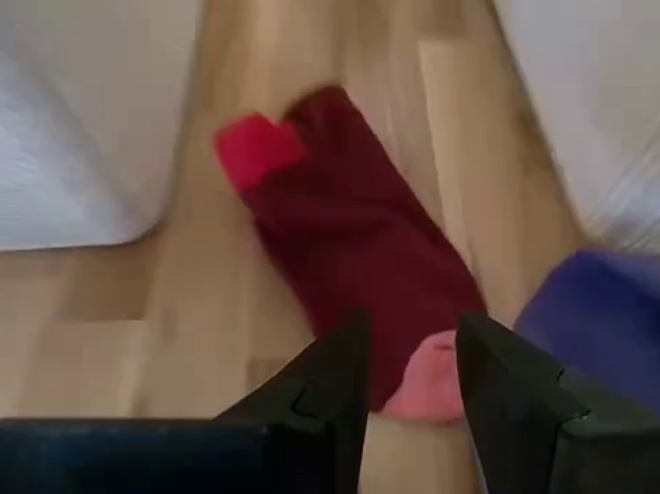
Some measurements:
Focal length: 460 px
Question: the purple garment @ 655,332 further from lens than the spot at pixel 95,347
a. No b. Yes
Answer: a

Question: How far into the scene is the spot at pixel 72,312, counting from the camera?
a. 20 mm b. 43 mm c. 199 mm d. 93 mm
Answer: c

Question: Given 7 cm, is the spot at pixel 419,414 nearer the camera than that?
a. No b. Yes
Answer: a

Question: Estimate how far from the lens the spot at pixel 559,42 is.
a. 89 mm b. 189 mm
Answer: b

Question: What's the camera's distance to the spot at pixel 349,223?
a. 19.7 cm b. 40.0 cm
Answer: a

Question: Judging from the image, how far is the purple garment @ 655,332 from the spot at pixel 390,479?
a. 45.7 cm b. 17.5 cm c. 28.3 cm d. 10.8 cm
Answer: d

